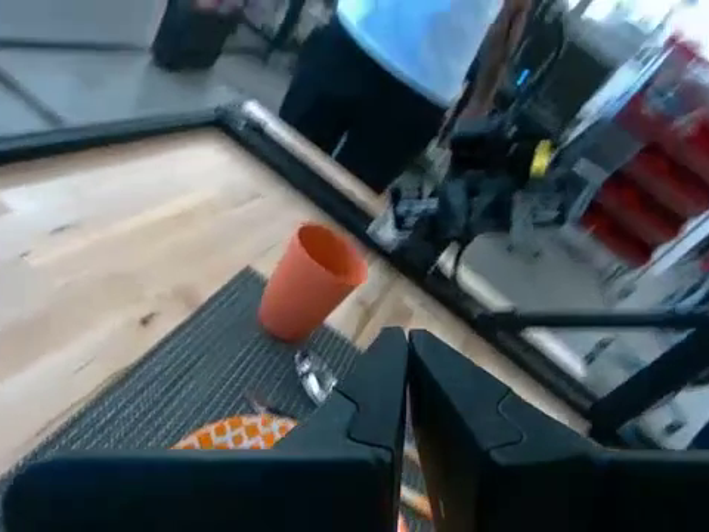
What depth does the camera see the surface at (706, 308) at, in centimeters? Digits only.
59.2
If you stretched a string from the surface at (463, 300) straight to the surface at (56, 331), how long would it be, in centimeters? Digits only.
54.7
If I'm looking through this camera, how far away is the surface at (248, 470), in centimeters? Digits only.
3.4
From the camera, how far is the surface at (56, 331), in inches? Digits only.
14.0
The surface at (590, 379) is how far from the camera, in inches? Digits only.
30.7
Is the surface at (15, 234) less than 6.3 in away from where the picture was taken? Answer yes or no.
no
